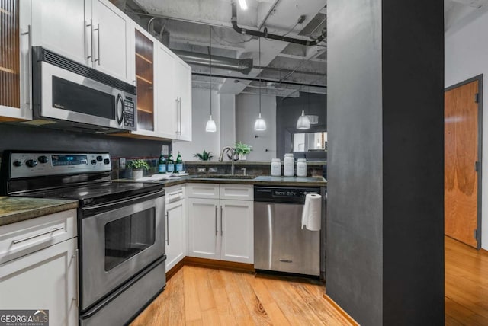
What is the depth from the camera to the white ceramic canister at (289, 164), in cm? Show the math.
Opposite edges: (289, 153), (289, 176)
True size across the line of sight ~ 26.6 cm
Size in pixels = 176 - 153 = 23 px
Focal length ~ 240 px
Depth = focal length * true size / size in pixels = 240 * 26.6 / 23 = 277.6 cm
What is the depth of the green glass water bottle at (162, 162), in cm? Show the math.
Opposite edges: (161, 152), (161, 173)
True size across the line of sight ~ 26.2 cm
Size in pixels = 173 - 152 = 21 px
Depth = focal length * true size / size in pixels = 240 * 26.2 / 21 = 299.4 cm
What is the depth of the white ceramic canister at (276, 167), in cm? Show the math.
Opposite edges: (276, 158), (276, 176)
True size across the line of sight ~ 20.8 cm
Size in pixels = 176 - 158 = 18 px
Depth = focal length * true size / size in pixels = 240 * 20.8 / 18 = 277.3 cm
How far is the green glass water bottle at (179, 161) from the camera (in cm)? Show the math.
Opposite edges: (178, 151), (179, 172)
True size across the line of sight ~ 27.4 cm
Size in pixels = sqrt((179 - 178)**2 + (172 - 151)**2) = 21 px
Depth = focal length * true size / size in pixels = 240 * 27.4 / 21 = 313.1 cm
